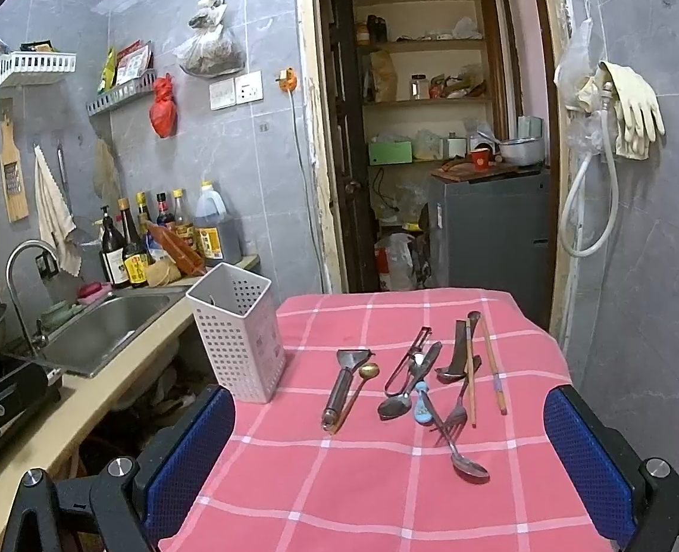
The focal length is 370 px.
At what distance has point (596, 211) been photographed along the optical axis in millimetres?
834

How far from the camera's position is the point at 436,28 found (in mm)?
1844

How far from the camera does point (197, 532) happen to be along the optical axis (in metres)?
0.266

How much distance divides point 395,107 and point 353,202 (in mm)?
802

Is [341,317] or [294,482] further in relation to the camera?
[341,317]

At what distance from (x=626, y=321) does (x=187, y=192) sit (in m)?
1.356

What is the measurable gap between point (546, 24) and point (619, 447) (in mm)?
1171

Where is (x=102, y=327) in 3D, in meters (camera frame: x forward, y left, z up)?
(0.930, 0.722, -0.148)

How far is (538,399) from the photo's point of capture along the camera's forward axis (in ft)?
1.202

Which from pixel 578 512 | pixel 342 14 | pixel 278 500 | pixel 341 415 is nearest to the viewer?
pixel 578 512

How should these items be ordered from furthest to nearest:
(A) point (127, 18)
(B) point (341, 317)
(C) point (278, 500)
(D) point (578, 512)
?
(A) point (127, 18) > (B) point (341, 317) > (C) point (278, 500) > (D) point (578, 512)

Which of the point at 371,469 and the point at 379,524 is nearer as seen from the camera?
the point at 379,524

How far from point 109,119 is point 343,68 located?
109.8 centimetres

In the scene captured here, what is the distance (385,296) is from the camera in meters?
0.688

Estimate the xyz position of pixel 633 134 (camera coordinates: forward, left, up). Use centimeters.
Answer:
(55.3, -61.5, 31.3)

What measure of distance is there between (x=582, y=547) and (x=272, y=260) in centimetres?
104.5

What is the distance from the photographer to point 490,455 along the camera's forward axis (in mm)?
321

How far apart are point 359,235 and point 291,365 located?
1341 millimetres

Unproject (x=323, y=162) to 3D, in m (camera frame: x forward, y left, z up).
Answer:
(0.992, 0.049, 0.316)

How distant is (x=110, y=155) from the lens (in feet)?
3.438

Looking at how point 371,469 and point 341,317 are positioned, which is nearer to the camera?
point 371,469

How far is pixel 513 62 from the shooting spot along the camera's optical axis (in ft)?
5.283

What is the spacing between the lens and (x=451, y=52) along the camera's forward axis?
1909mm
